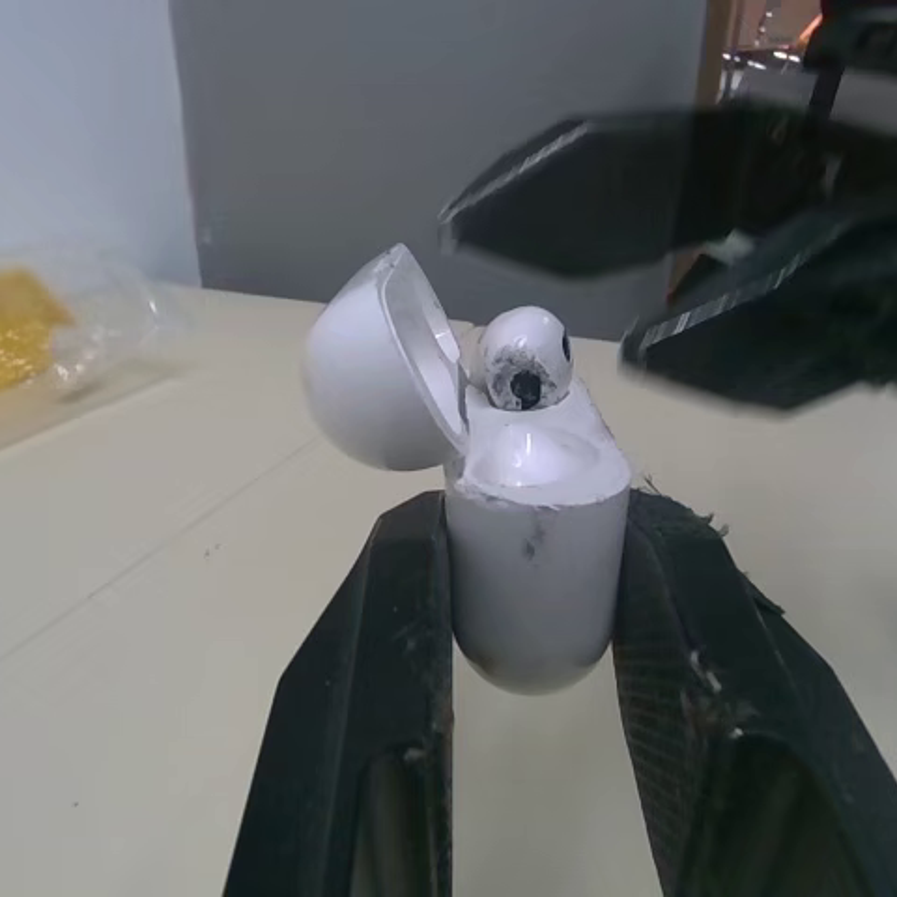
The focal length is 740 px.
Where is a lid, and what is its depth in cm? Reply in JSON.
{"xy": [385, 378], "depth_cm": 7.7}
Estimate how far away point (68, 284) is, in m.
0.509
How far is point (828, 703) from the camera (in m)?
0.062
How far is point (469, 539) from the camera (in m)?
0.077
